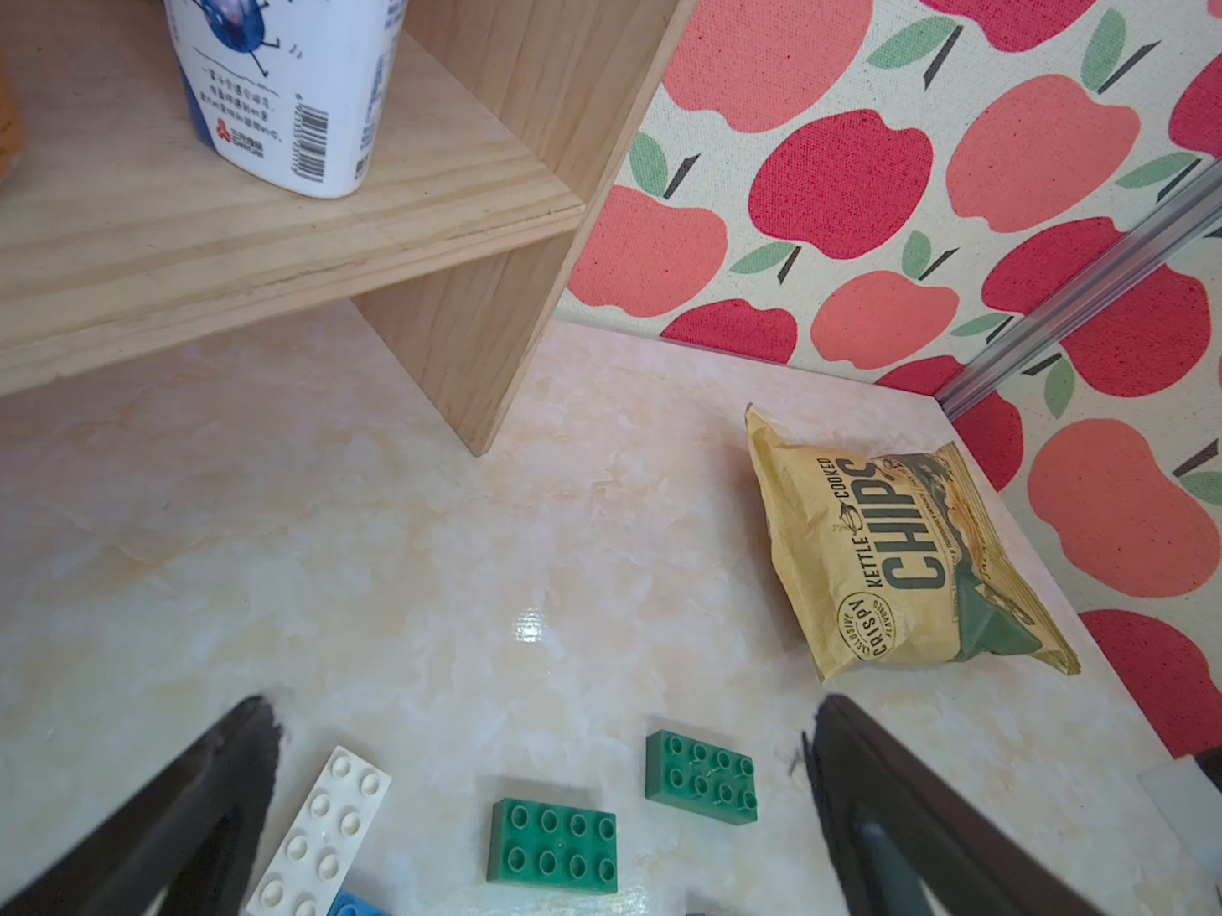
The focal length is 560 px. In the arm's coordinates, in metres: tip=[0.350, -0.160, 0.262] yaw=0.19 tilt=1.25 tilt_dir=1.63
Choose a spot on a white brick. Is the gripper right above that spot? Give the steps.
White brick: at (321, 834)
Where the gripper would land: (361, 879)
Gap right in the picture ~ -0.023 m
Gap up in the picture ~ 0.013 m
Picture right, in the arm's axes = (cos(yaw), sin(yaw)) = (cos(0.19), sin(0.19)) = (0.982, 0.189)
Picture up, in the arm's axes = (-sin(yaw), cos(yaw)) = (-0.189, 0.982)
Move = gap right * picture right + gap up * picture up = -0.023 * (0.982, 0.189) + 0.013 * (-0.189, 0.982) = (-0.025, 0.008) m
Target = tip + move = (0.350, -0.160) + (-0.025, 0.008) = (0.325, -0.152) m
Length of the move = sqrt((-0.025)**2 + 0.008**2) = 0.026 m
Lined up (within 0.02 m)? 0.026 >= 0.02, so no
